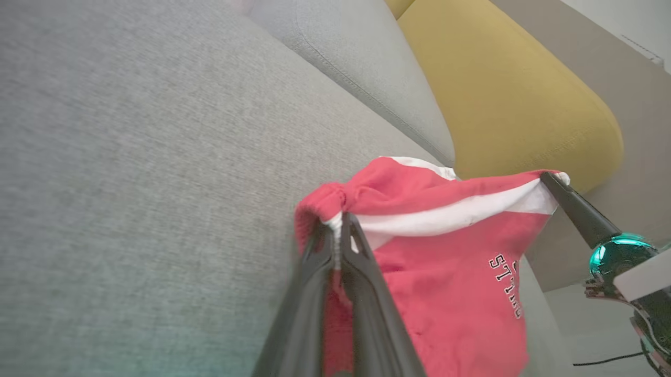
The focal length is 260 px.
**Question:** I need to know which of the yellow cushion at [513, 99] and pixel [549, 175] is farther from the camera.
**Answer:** the yellow cushion at [513, 99]

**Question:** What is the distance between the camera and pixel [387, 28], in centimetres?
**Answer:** 76.3 centimetres

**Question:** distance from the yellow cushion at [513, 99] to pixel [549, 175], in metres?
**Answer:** 0.569 metres

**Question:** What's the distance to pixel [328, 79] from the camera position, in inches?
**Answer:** 10.9 inches

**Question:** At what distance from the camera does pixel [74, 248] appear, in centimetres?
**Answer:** 7.7 centimetres

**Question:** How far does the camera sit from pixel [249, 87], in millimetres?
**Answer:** 170 millimetres

